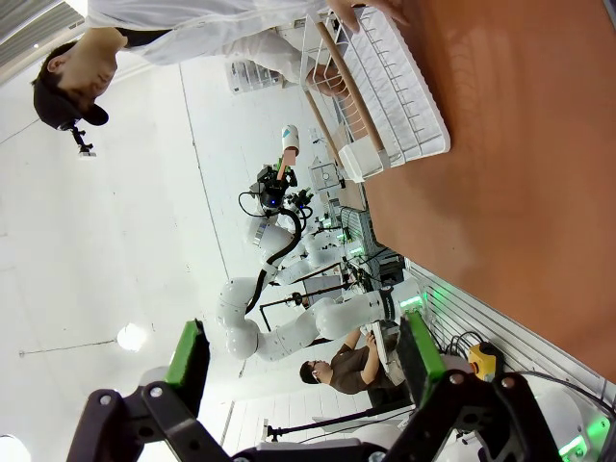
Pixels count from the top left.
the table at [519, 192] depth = 39.3cm
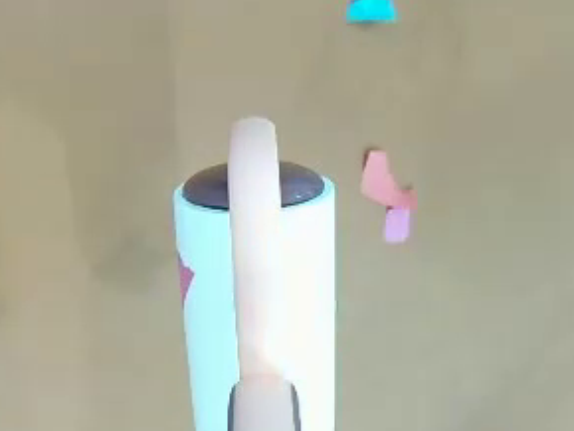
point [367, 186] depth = 37.8cm
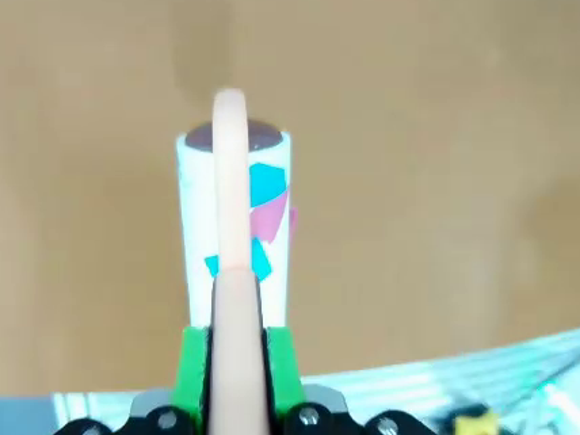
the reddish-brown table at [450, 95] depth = 49.1cm
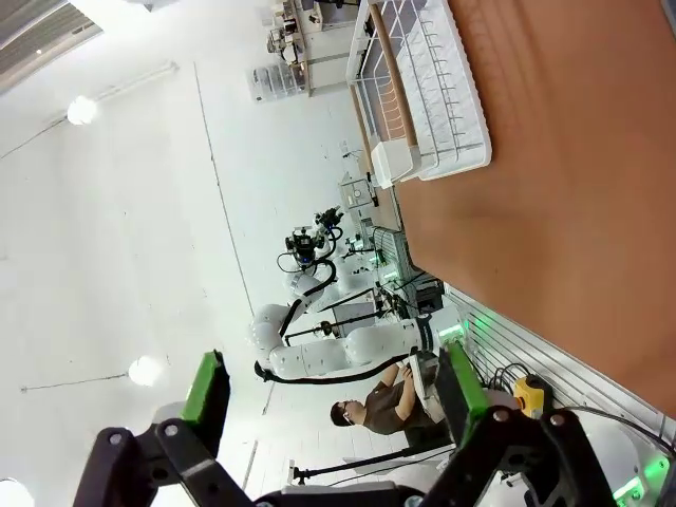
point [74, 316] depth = 332.5cm
